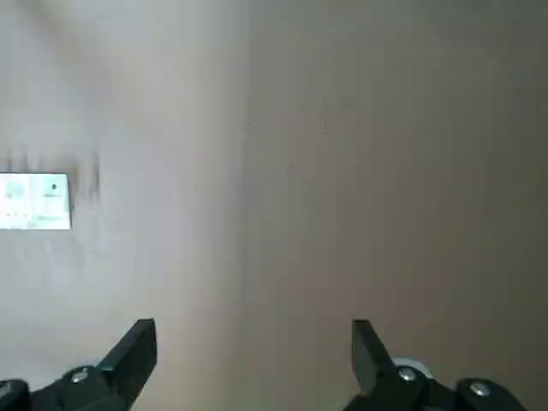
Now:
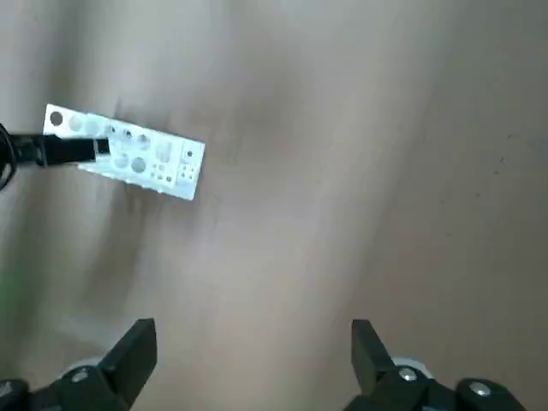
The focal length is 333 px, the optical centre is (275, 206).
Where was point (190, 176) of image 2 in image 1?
[60, 207]
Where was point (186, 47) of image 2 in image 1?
[25, 90]
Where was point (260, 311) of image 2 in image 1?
[159, 315]
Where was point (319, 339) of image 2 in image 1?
[219, 327]
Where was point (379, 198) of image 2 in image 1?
[234, 185]
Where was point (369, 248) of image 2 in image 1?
[238, 232]
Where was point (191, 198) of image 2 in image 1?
[67, 227]
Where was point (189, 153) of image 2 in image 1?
[53, 186]
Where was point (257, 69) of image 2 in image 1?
[97, 97]
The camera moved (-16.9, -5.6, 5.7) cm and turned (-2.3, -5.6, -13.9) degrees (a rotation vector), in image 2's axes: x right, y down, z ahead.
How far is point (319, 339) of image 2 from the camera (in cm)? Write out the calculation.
Match in image 1: (219, 327)
Lens distortion: small
Without the rotation = (219, 327) rotated by (2.3, 5.6, 13.9) degrees = (227, 298)
Disparity in x = 227 - 319 = -92 px
Pixels from centre = 227 - 275 = -48 px
Depth = (focal length × move right - pixels from centre × move ahead) / disparity = (333 × (-16.9) - (-48) × 5.7) / (-92) = (-5627.7 - (-273.6)) / (-92) = -5354.1 / (-92) = 58.2 cm
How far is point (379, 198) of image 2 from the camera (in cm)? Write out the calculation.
Match in image 1: (234, 185)
Lens distortion: small
Without the rotation = (234, 185) rotated by (2.3, 5.6, 13.9) degrees = (274, 167)
Disparity in x = 274 - 379 = -105 px
Pixels from centre = 274 - 275 = -1 px
Depth = (focal length × move right - pixels from centre × move ahead) / disparity = (333 × (-16.9) - (-1) × 5.7) / (-105) = (-5627.7 - (-5.7)) / (-105) = -5622 / (-105) = 53.5 cm
